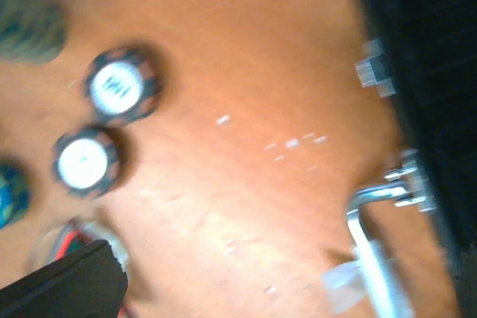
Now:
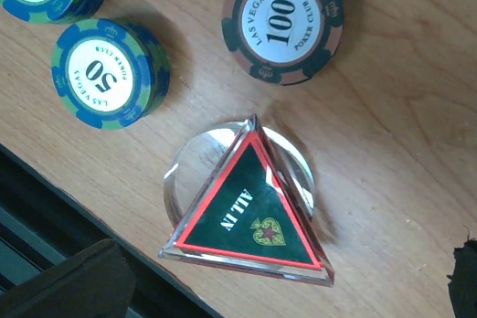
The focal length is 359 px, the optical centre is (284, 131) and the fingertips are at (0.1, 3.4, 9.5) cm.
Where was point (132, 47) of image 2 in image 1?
out of view
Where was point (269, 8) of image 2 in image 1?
[75, 156]
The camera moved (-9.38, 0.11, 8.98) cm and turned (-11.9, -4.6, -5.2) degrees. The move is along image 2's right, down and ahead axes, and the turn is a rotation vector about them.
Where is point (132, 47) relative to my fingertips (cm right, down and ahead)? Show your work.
In image 1: out of view, so can't triangulate
Estimated depth ≈ 12.2 cm
Right of the camera = (x − centre x) × depth / focal length = (132 − 284) × 12.2 / 359 = -5.2 cm
Down from the camera = (y − centre y) × depth / focal length = (47 − 131) × 12.2 / 359 = -2.9 cm
Offset = (right, down, depth) − fingertips = (-5.2, -2.9, 12.2) − (0.1, 3.4, 9.5) = (-5.3, -6.3, 2.7) cm
Between the fingers? no
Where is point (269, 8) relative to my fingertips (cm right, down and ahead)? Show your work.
In image 1: (75, 156)
Lens distortion: small
Without the rotation = (75, 156) rotated by (11.9, 4.6, 5.2) degrees = (112, 64)
Parallax in x = 112 − 269 = -157 px
Pixels from centre = 112 − 284 = -172 px
Depth = (focal length × move right − pixels from centre × move ahead) / parallax = (359 × (-9.38) − (-172) × 8.98) / (-157) = (-3367.42 − (-1544.56)) / (-157) = -1822.86 / (-157) = 11.6 cm
Right of the camera = (x − centre x) × depth / focal length = (269 − 284) × 11.6 / 359 = -0.5 cm
Down from the camera = (y − centre y) × depth / focal length = (8 − 131) × 11.6 / 359 = -4.0 cm
Offset = (right, down, depth) − fingertips = (-0.5, -4.0, 11.6) − (0.1, 3.4, 9.5) = (-0.6, -7.4, 2.1) cm
Between the fingers? no
